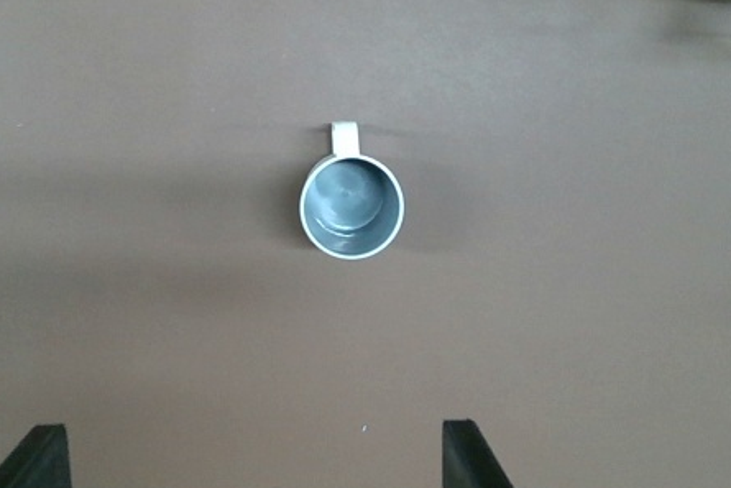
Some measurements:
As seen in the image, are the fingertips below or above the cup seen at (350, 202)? below
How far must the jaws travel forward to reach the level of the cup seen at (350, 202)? 423 mm
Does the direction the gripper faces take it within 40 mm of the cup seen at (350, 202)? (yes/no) no
